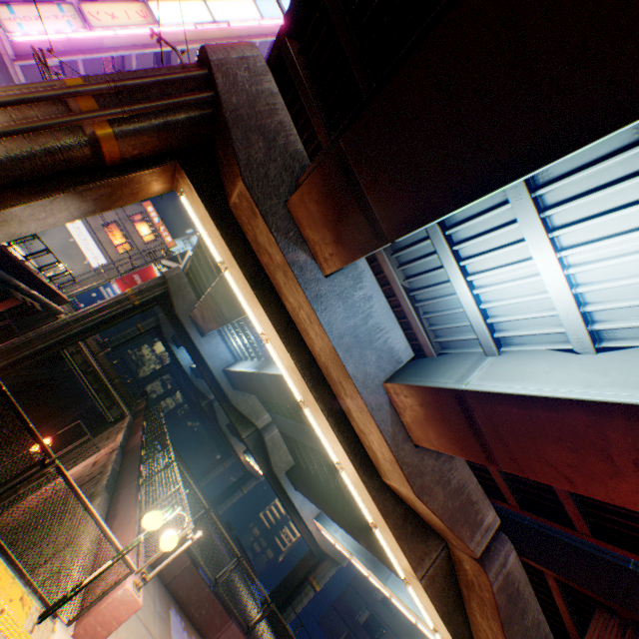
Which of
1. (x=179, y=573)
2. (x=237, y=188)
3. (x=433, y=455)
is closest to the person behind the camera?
(x=237, y=188)

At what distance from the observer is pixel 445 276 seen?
24.6ft

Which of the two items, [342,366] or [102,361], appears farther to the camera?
[102,361]

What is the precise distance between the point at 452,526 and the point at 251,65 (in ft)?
45.0

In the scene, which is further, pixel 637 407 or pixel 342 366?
pixel 342 366

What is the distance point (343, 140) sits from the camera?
227 inches

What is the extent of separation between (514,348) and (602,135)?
4.64 metres

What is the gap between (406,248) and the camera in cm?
784

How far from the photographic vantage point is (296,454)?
98.3 ft

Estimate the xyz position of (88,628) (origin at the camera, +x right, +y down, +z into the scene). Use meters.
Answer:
(-3.87, 5.17, 5.34)

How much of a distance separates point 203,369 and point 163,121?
24.1 m

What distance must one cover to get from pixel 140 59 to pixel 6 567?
26906mm

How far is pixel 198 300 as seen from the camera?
29.4m

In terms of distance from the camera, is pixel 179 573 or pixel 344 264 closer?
pixel 344 264

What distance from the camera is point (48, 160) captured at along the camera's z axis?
6.52m

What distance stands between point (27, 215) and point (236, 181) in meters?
4.64

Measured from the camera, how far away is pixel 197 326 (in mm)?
27516

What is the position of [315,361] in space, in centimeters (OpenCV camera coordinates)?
(-13, 126, 948)

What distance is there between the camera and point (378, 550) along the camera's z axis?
59.2ft

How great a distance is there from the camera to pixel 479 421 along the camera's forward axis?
21.9ft

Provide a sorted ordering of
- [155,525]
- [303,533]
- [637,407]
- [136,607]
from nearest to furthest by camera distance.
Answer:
[637,407] < [155,525] < [136,607] < [303,533]

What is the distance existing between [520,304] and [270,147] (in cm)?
683

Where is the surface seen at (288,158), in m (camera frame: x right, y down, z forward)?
(-0.81, -4.15, 8.23)
